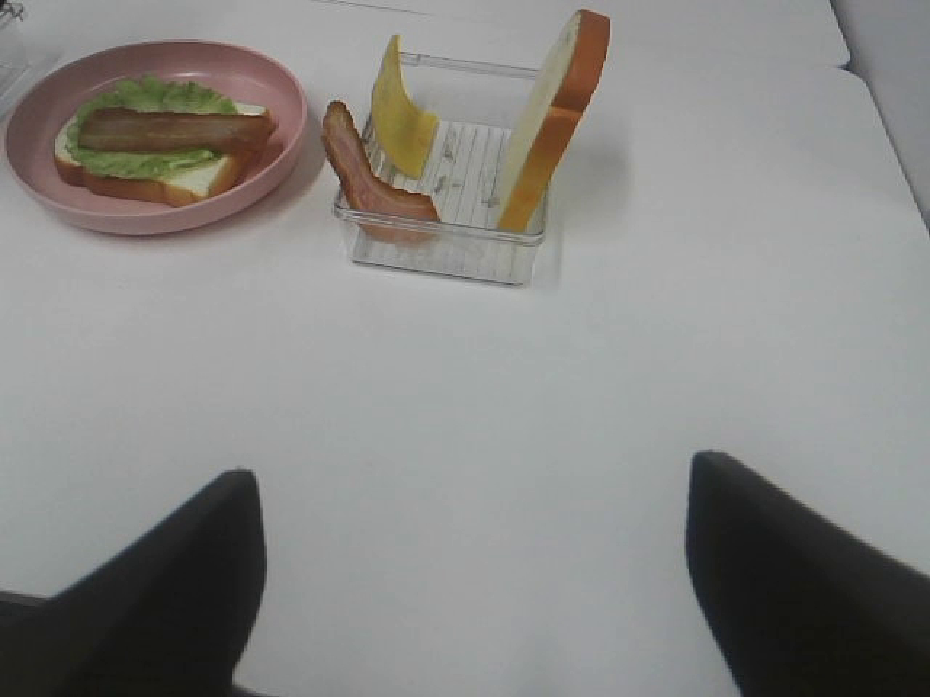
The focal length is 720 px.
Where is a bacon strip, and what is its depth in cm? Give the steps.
Pixel: (118, 129)
Edges: (82, 127), (268, 137)
Span in pixels = √((268 - 82)² + (137 - 127)²) = 186 px
True span ≈ 12.6 cm
Distance from the camera = focal length · true span / span in pixels = 720 · 12.6 / 186 = 48.8 cm
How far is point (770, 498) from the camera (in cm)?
9.9
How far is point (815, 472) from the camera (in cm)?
39.8
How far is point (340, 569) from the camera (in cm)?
34.9
